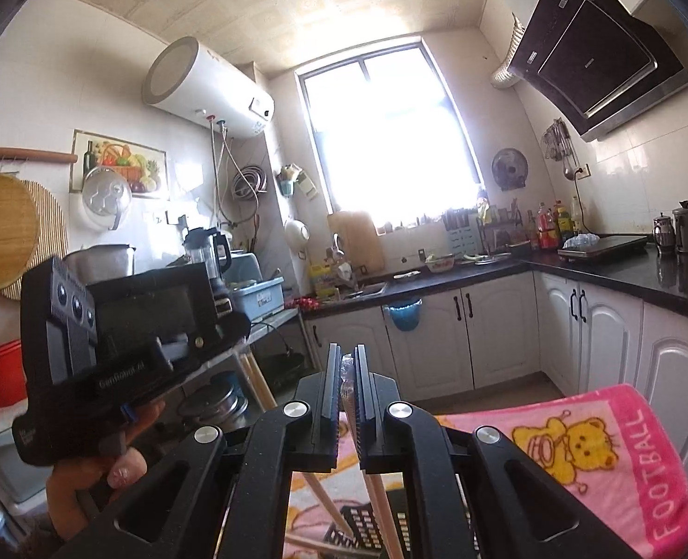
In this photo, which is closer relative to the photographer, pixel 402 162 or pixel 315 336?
pixel 315 336

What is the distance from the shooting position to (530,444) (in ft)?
1.220

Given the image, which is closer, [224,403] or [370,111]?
[224,403]

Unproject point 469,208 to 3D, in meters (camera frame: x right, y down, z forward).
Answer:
(0.862, -0.490, 1.788)

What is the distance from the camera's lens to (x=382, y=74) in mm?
1929

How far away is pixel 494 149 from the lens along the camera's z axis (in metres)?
1.673

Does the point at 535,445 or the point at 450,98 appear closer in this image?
the point at 535,445

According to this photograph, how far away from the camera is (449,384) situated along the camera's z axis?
4.644 feet

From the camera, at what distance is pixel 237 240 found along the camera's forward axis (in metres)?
1.731

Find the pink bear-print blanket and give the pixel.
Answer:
(605, 443)

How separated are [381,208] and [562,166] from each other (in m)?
1.349

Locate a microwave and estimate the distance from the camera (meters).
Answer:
(154, 299), 0.601 meters

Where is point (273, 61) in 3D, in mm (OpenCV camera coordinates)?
(-593, -1822, 1814)

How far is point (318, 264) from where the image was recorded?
202.9 centimetres

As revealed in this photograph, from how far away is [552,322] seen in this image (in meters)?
1.083

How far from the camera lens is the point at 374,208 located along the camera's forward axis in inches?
79.46

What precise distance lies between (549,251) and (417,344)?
0.933 meters

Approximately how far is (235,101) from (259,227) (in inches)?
32.87

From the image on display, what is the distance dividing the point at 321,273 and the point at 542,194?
1.691 m

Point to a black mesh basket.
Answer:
(367, 531)
